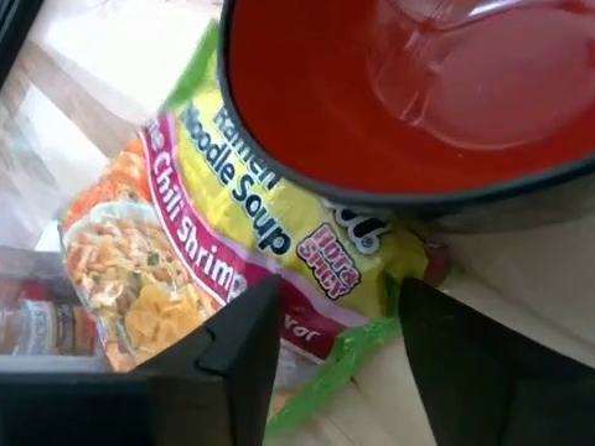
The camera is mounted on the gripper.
<question>Which of the surface at <10, 105> and the surface at <138, 88> is at the front, depth-wise?
A. the surface at <10, 105>
B. the surface at <138, 88></question>
<answer>B. the surface at <138, 88></answer>
<question>Where along the depth axis is the surface at <510, 270>, counting from the camera?
A. 110 mm
B. 185 mm
C. 311 mm
D. 521 mm</question>
<answer>A. 110 mm</answer>
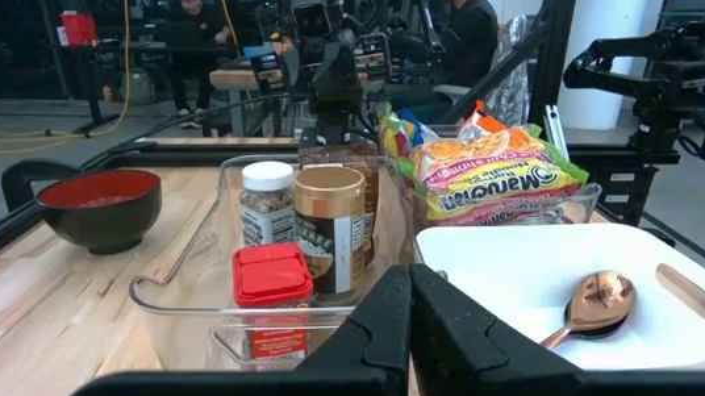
<question>Which of the surface at <692, 332> and the surface at <367, 174> is at the front, depth-wise?
A. the surface at <367, 174>
B. the surface at <692, 332></question>
<answer>B. the surface at <692, 332></answer>
<question>Where along the depth axis is the surface at <136, 165>, counting from the camera?
A. 1585 mm
B. 739 mm</question>
<answer>B. 739 mm</answer>
